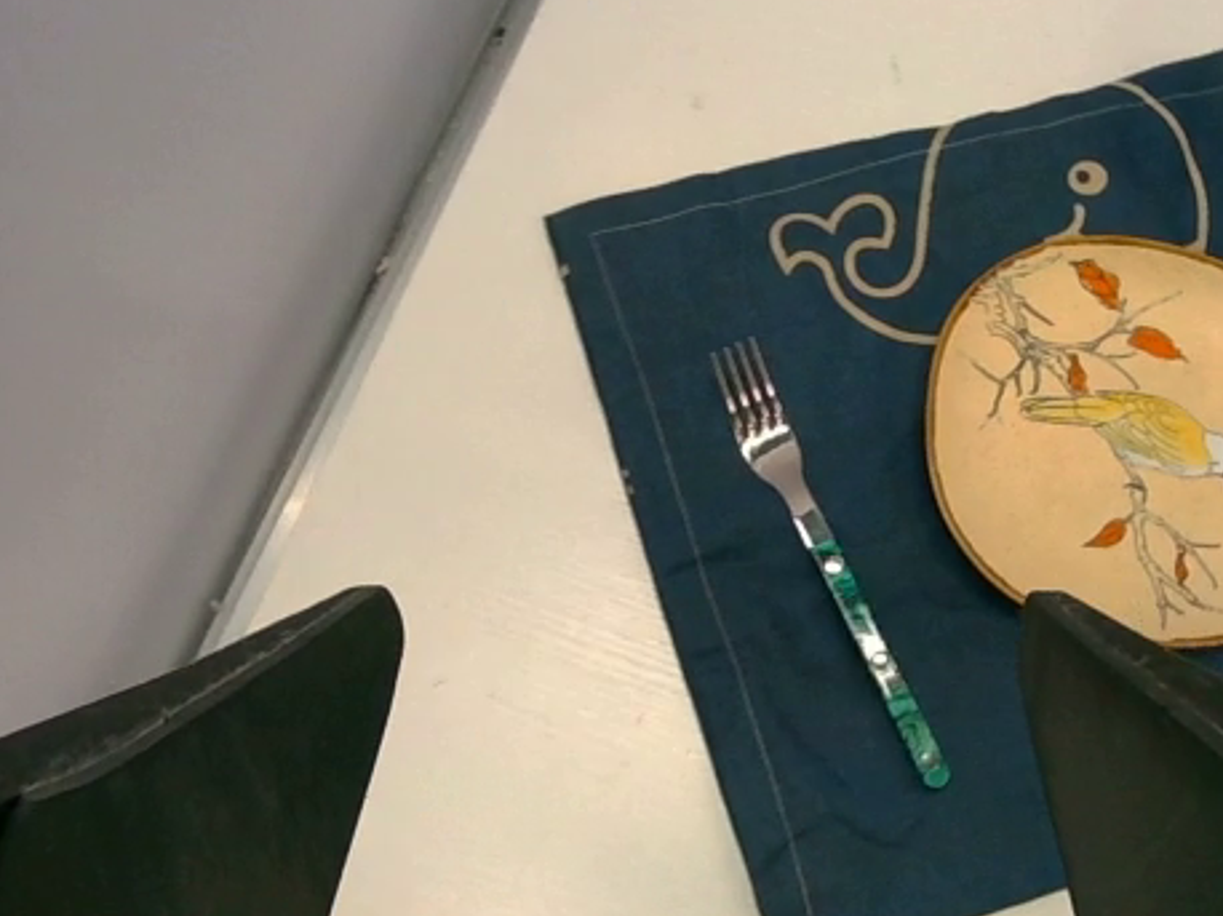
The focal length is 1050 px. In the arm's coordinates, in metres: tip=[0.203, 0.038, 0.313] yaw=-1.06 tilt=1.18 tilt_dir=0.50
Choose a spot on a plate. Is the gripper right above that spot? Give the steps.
Plate: at (1141, 441)
Where the gripper would land: (710, 742)
Gap right in the image ≈ 0.197 m
Gap up in the image ≈ 0.135 m
Image right, in the arm's axes = (cos(yaw), sin(yaw)) = (cos(-1.06), sin(-1.06)) = (0.489, -0.872)
Image up, in the arm's axes = (-sin(yaw), cos(yaw)) = (0.872, 0.489)
Move = gap right × image right + gap up × image up = 0.197 × (0.489, -0.872) + 0.135 × (0.872, 0.489) = (0.214, -0.106) m
New position = tip + move = (0.203, 0.038) + (0.214, -0.106) = (0.417, -0.068) m
Distance to move = √(0.214² + (-0.106)²) = 0.239 m
Lined up (within 0.02 m)? 0.239 ≥ 0.02, so no
